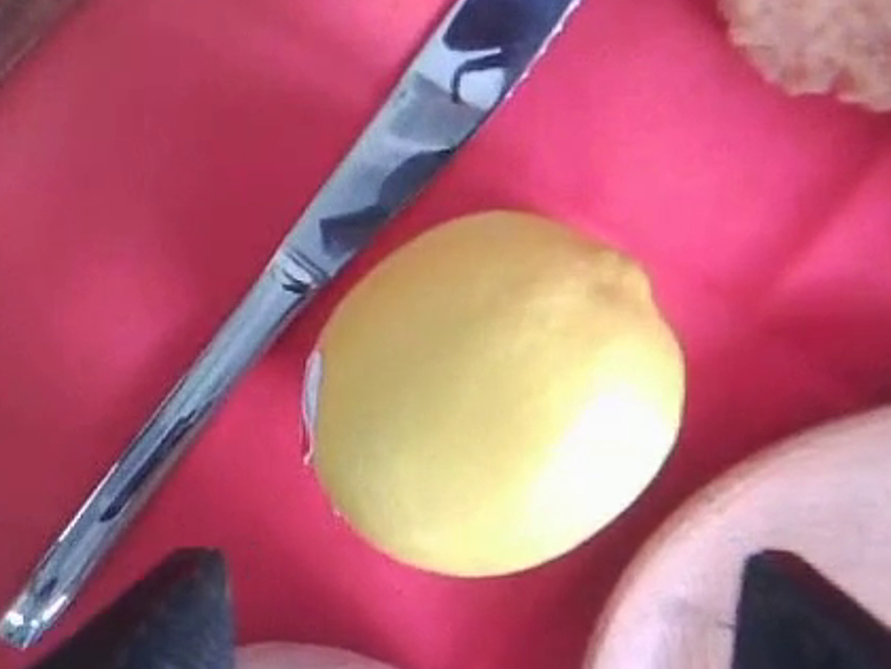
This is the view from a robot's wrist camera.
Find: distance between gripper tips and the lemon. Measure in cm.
~4.1 cm
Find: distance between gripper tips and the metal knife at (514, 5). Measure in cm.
~11.0 cm
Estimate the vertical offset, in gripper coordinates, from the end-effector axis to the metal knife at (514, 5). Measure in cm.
up 6.4 cm
